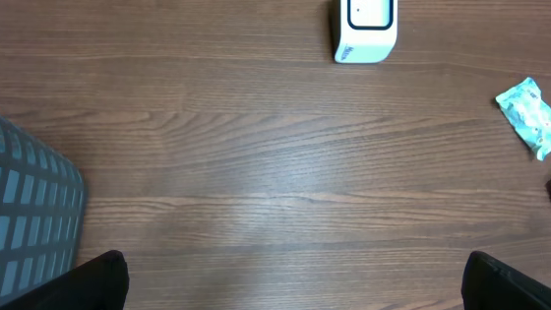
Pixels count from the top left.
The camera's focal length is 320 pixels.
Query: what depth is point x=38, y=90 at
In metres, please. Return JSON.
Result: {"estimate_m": 0.465}
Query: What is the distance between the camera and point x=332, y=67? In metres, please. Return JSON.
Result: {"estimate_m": 0.521}
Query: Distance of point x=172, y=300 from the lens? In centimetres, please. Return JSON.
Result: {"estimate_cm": 42.8}
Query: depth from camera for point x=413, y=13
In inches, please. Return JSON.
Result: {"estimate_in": 22.0}
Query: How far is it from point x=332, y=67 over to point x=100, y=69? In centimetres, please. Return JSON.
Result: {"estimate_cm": 35.3}
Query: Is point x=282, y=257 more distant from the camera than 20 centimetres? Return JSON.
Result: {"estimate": true}
